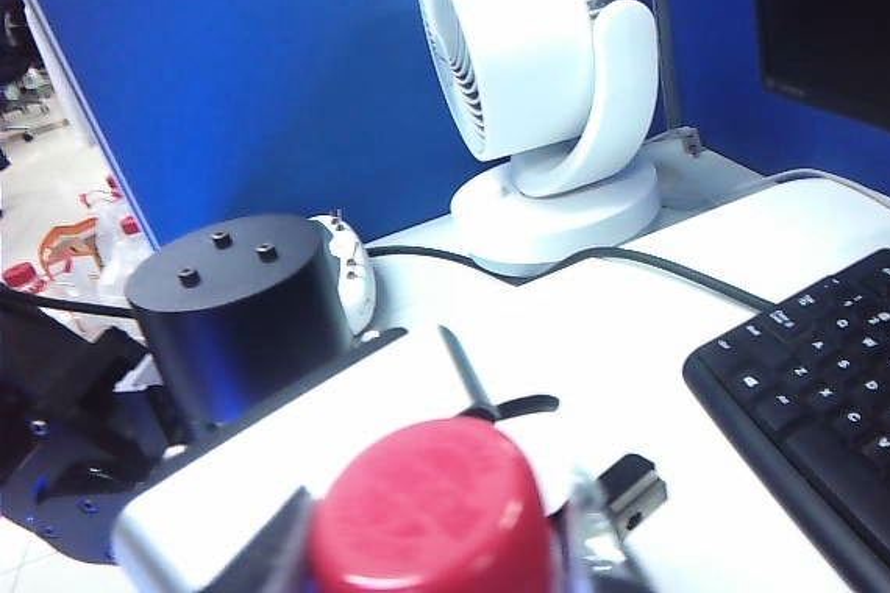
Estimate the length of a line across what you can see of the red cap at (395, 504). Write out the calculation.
True span ~ 2.8 cm
Opposite edges: (317, 504), (541, 504)
Apparent span = 541 - 317 = 224 px
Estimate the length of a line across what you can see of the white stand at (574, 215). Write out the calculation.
True span ~ 19.3 cm
Opposite edges: (457, 223), (658, 211)
Apparent span = sqrt((658 - 457)**2 + (223 - 211)**2) = 201 px
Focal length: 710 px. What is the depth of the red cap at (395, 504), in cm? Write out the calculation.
Distance from the camera = focal length * true span / apparent span = 710 * 2.8 / 224 = 8.9 cm
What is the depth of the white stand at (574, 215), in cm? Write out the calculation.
Distance from the camera = focal length * true span / apparent span = 710 * 19.3 / 201 = 68.2 cm
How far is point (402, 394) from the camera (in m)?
0.144
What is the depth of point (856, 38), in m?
0.355
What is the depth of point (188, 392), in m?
0.217
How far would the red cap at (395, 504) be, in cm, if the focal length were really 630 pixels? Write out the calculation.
Distance from the camera = focal length * true span / apparent span = 630 * 2.8 / 224 = 7.9 cm
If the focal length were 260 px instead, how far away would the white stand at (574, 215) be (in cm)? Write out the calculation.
Distance from the camera = focal length * true span / apparent span = 260 * 19.3 / 201 = 25.0 cm
